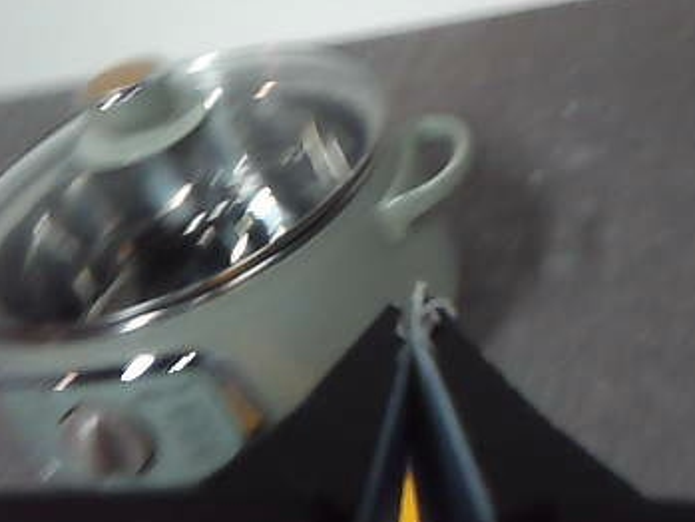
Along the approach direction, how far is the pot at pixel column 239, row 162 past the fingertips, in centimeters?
38.4 centimeters.
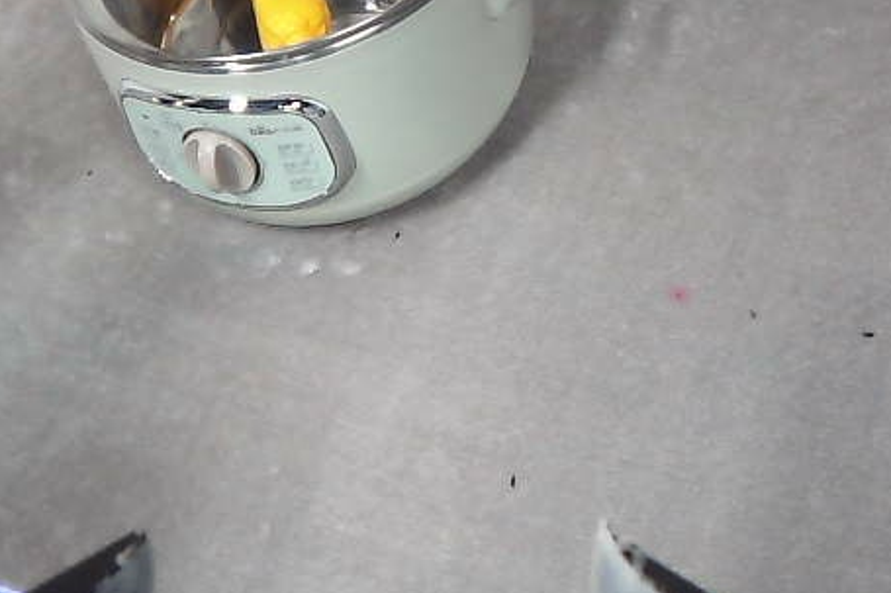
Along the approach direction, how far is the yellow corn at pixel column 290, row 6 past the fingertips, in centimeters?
41.0 centimeters.
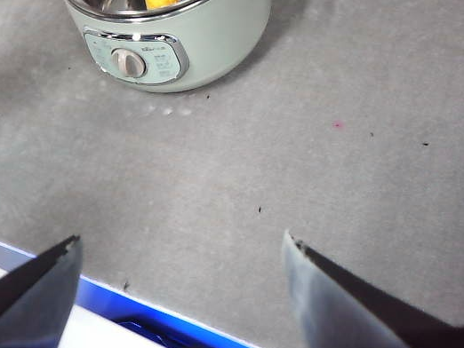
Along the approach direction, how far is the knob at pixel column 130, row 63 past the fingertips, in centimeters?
33.4 centimeters.
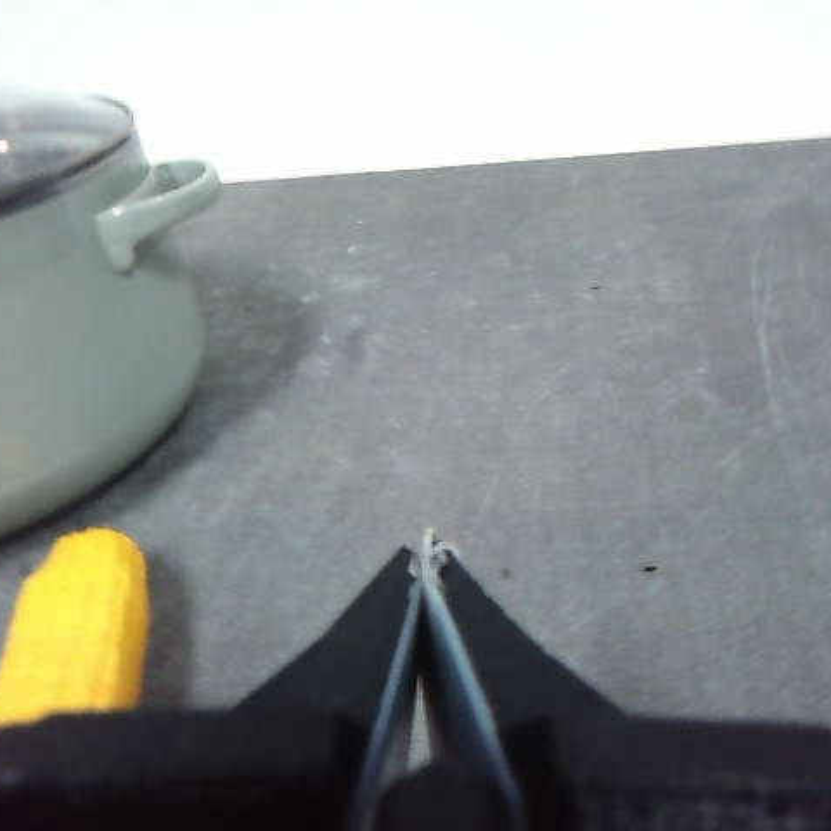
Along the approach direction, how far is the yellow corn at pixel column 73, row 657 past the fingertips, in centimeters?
7.9 centimeters.
